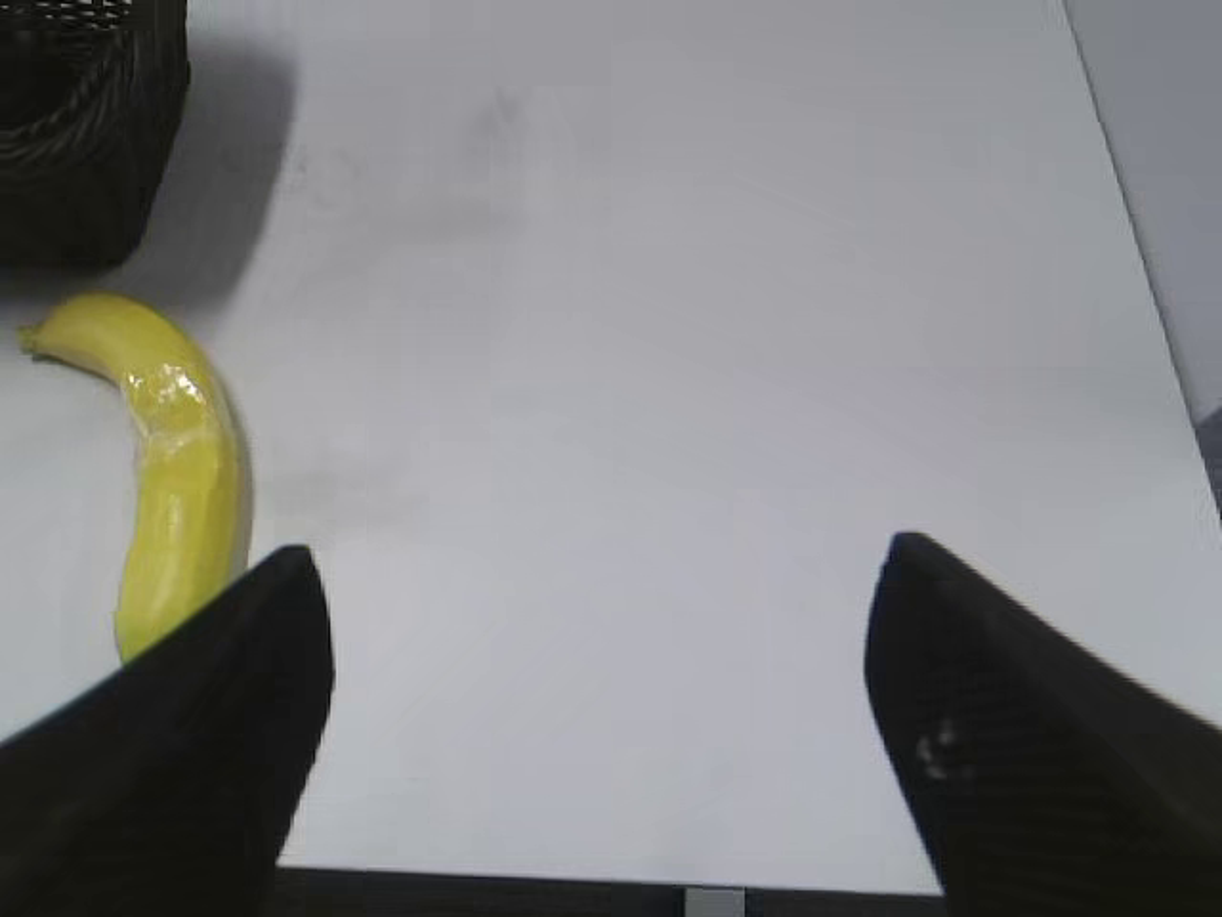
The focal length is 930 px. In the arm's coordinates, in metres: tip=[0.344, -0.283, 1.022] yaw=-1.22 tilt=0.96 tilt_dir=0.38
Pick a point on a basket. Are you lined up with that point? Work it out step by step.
Basket: at (96, 71)
Spot straight below the gripper: (622, 847)
Error right in the image ≈ -0.200 m
Error up in the image ≈ 0.271 m
Image right, in the arm's axes = (cos(yaw), sin(yaw)) = (cos(-1.22), sin(-1.22)) = (0.344, -0.939)
Image up, in the arm's axes = (-sin(yaw), cos(yaw)) = (0.939, 0.344)
Move = error right × image right + error up × image up = -0.200 × (0.344, -0.939) + 0.271 × (0.939, 0.344) = (0.186, 0.281) m
Target = tip + move = (0.344, -0.283) + (0.186, 0.281) = (0.530, -0.002) m
Distance to move = √(0.186² + 0.281²) = 0.337 m
Lined up (within 0.02 m)? 0.337 ≥ 0.02, so no
